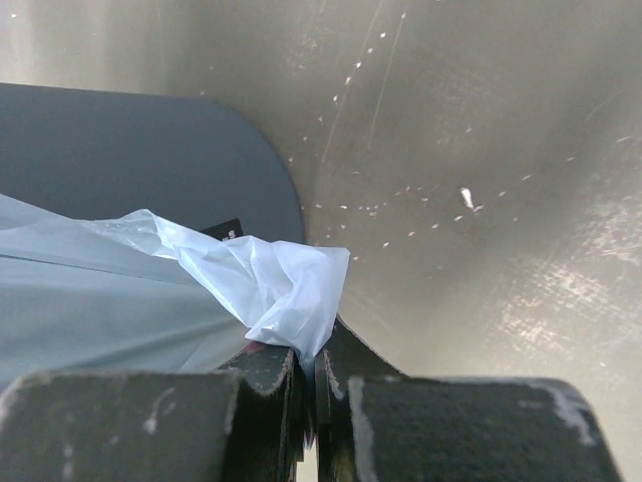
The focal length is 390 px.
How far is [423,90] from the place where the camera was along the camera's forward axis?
0.589ft

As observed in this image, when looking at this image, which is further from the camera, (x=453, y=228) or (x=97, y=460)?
(x=453, y=228)

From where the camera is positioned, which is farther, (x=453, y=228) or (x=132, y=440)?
(x=453, y=228)

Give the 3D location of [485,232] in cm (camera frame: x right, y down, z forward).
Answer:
(7.8, -0.6, 18.6)

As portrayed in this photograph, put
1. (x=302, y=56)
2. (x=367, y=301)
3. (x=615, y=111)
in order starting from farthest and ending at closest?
(x=367, y=301) → (x=302, y=56) → (x=615, y=111)

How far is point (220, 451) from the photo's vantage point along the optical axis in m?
0.030

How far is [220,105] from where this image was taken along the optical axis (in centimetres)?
22.5

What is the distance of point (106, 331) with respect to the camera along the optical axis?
12.8cm

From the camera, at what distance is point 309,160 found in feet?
0.720

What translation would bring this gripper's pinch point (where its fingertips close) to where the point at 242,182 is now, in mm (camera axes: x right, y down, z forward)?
(-36, -52, 50)

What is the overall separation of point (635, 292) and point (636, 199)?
4.0 centimetres

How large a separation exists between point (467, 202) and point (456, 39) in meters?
0.071

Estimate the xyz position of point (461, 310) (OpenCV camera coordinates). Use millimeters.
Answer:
(73, 35, 204)

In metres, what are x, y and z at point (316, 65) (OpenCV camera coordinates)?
(-0.002, -0.091, 0.200)

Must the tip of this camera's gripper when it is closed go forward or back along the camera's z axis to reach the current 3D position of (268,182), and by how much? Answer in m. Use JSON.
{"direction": "forward", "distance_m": 0.065}

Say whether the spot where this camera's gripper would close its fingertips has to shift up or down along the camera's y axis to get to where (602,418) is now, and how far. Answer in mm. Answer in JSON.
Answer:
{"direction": "down", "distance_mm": 63}

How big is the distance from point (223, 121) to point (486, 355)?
18.7cm

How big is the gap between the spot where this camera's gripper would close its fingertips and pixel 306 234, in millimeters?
91

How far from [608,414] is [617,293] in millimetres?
62

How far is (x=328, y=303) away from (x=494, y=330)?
0.126 m

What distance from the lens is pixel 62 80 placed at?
0.303 meters

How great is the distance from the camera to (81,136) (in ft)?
0.478

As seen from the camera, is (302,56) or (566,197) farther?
(302,56)

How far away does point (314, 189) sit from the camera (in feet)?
0.734

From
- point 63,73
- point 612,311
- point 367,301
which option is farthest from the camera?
point 63,73

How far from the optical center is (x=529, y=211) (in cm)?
17.4

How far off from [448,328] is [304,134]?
13.2 centimetres
